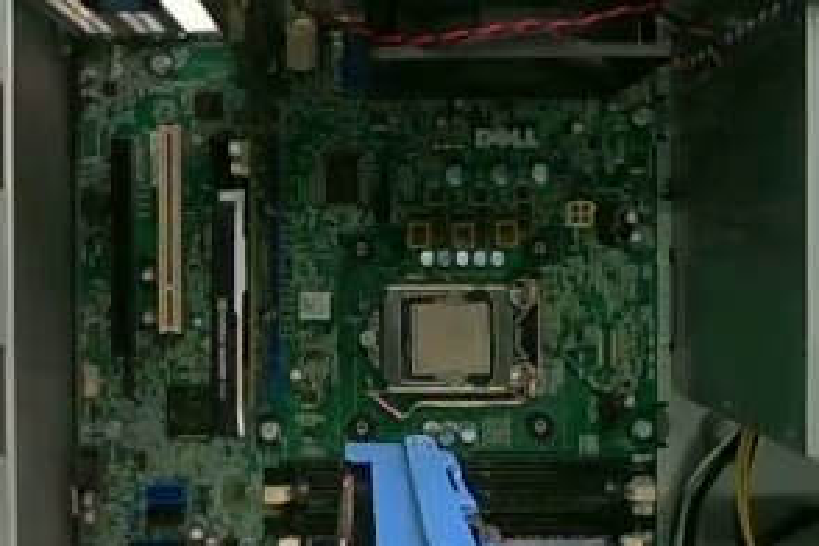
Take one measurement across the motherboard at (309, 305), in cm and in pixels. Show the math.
Physical span ~ 24.2 cm
Edge pixels: (82, 305), (658, 305)
Span in the image = 658 - 82 = 576 px
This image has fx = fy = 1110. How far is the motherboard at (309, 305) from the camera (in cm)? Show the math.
Depth = focal length * physical span / span in the image = 1110 * 24.2 / 576 = 46.6 cm
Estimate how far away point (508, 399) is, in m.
0.459
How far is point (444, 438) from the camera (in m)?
0.455
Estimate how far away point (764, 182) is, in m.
0.359
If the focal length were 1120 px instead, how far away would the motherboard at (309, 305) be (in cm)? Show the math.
Depth = focal length * physical span / span in the image = 1120 * 24.2 / 576 = 47.1 cm
